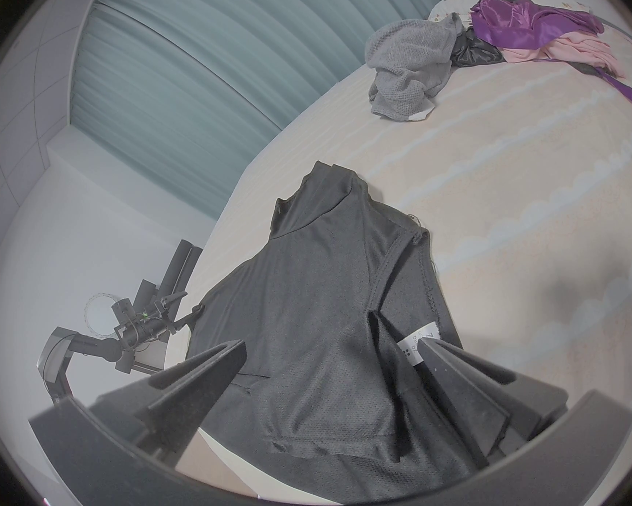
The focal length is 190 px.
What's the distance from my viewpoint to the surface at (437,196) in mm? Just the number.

147

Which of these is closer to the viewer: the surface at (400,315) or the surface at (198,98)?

surface at (400,315)

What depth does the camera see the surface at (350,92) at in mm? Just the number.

515

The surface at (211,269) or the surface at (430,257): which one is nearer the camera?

surface at (430,257)

